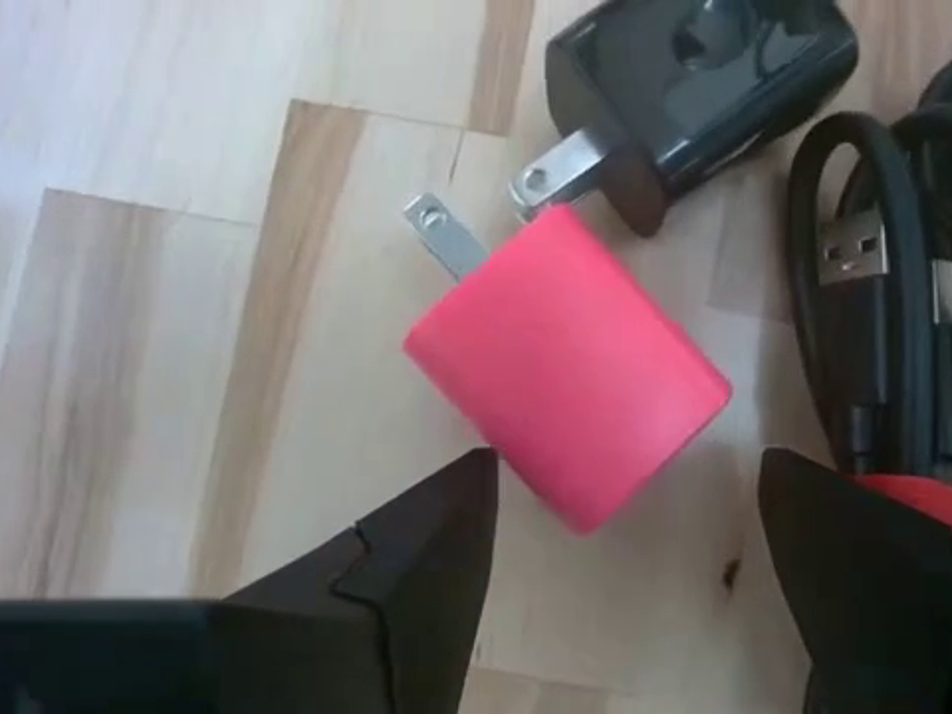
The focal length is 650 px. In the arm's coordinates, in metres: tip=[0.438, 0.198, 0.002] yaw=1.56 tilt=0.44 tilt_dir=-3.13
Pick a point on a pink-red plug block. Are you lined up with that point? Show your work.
Pink-red plug block: at (570, 367)
Spot straight below the gripper: (632, 470)
Error right in the image ~ -0.010 m
Error up in the image ~ 0.016 m
Image right, in the arm's axes = (cos(yaw), sin(yaw)) = (cos(1.56), sin(1.56)) = (0.011, 1.000)
Image up, in the arm's axes = (-sin(yaw), cos(yaw)) = (-1.000, 0.011)
Move = error right * image right + error up * image up = -0.010 * (0.011, 1.000) + 0.016 * (-1.000, 0.011) = (-0.016, -0.010) m
Target = tip + move = (0.438, 0.198) + (-0.016, -0.010) = (0.422, 0.188) m
Distance to move = sqrt((-0.016)**2 + (-0.010)**2) = 0.019 m
Lined up (within 0.02 m)? 0.019 < 0.02, so yes
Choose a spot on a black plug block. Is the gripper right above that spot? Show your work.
Black plug block: at (699, 80)
Spot straight below the gripper: (632, 470)
Error right in the image ~ 0.008 m
Error up in the image ~ 0.058 m
Image right, in the arm's axes = (cos(yaw), sin(yaw)) = (cos(1.56), sin(1.56)) = (0.011, 1.000)
Image up, in the arm's axes = (-sin(yaw), cos(yaw)) = (-1.000, 0.011)
Move = error right * image right + error up * image up = 0.008 * (0.011, 1.000) + 0.058 * (-1.000, 0.011) = (-0.058, 0.009) m
Target = tip + move = (0.438, 0.198) + (-0.058, 0.009) = (0.380, 0.207) m
Distance to move = sqrt((-0.058)**2 + 0.009**2) = 0.059 m
Lined up (within 0.02 m)? 0.059 >= 0.02, so no
